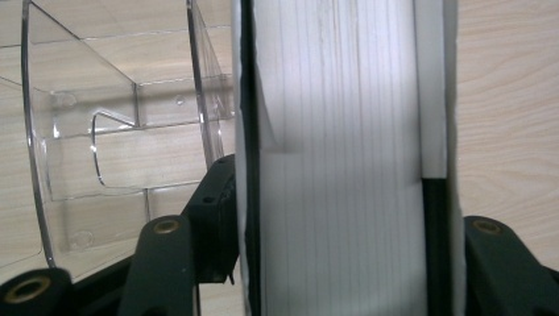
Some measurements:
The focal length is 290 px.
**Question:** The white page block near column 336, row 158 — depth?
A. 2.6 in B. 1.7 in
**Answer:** A

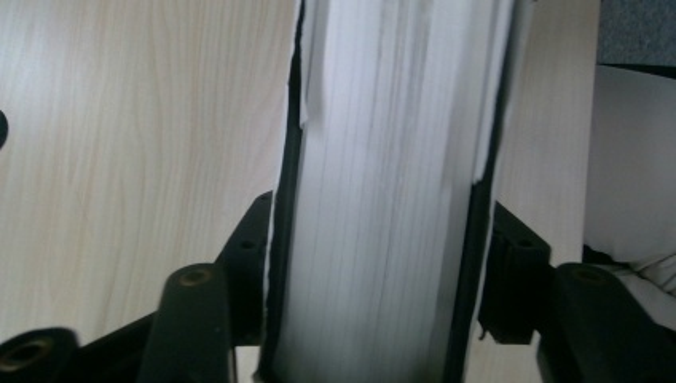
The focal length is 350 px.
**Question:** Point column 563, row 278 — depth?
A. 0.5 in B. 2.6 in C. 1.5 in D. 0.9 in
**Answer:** B

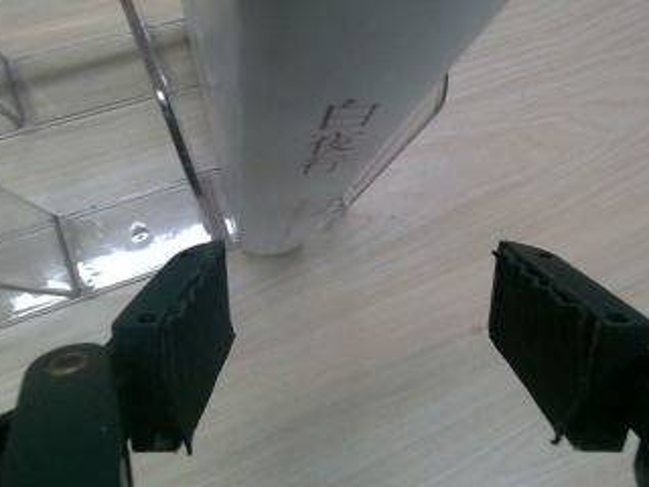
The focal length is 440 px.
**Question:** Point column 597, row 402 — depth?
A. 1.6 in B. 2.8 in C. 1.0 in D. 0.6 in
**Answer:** B

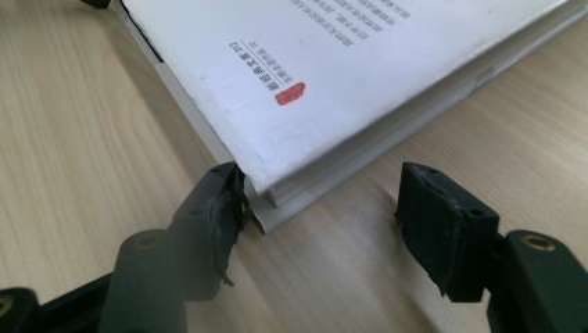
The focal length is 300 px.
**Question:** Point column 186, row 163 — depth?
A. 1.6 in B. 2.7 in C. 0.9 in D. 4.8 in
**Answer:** D

